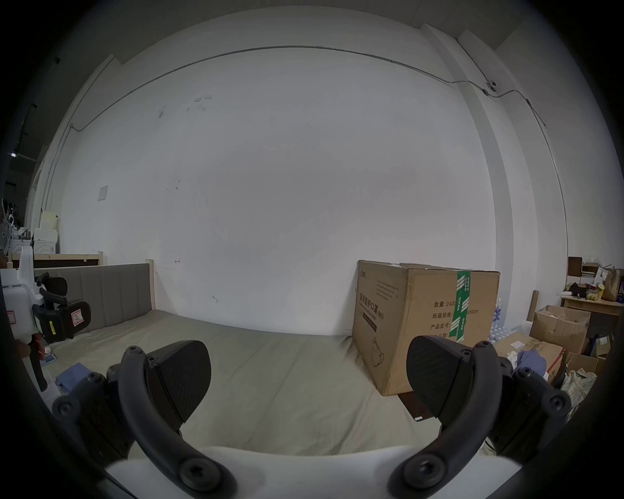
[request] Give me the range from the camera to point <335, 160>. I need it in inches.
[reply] 45.3 in
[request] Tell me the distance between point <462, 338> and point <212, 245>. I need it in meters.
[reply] 1.461 m
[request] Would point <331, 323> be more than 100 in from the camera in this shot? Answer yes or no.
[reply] no
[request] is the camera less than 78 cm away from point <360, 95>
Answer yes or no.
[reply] no
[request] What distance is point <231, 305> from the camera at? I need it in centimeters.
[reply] 111.9 cm
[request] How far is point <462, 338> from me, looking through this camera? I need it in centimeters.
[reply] 52.5 cm
